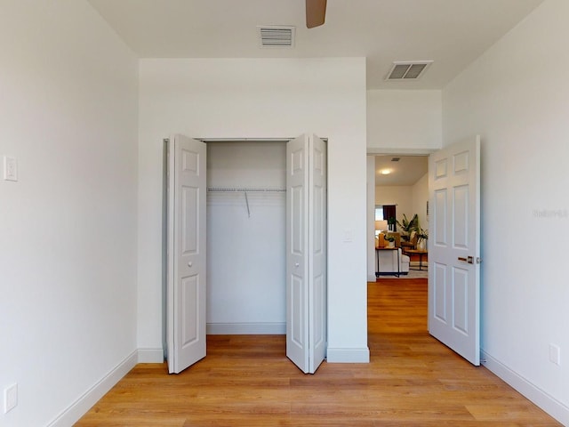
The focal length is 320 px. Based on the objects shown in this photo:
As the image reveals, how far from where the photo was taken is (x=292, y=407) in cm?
222

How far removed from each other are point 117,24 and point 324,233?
2.42 metres

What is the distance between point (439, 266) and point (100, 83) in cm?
358

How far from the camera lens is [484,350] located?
2.89 meters

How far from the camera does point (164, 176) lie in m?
2.97

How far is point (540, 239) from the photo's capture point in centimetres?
227

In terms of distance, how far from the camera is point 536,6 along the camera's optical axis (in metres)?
2.27

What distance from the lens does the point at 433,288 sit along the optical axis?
3.55 m

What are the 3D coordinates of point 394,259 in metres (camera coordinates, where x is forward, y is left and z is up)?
(7.25, -2.50, -1.04)

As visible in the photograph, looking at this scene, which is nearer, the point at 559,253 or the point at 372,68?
the point at 559,253

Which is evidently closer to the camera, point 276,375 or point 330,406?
point 330,406

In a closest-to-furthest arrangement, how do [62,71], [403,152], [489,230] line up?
[62,71] < [489,230] < [403,152]

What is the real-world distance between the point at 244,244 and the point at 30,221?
220 cm

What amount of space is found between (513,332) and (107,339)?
3196mm

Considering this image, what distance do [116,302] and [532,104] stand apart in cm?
356

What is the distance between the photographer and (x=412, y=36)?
264cm

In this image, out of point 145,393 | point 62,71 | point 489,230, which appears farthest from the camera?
point 489,230

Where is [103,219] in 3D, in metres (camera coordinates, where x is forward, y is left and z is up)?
(2.42, 1.37, -0.04)

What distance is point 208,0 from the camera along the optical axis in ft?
7.28

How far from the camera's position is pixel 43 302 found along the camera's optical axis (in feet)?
6.01

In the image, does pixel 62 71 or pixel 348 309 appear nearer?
pixel 62 71

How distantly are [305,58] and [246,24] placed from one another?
702mm

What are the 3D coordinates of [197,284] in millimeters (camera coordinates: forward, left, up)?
(2926, 797, -650)
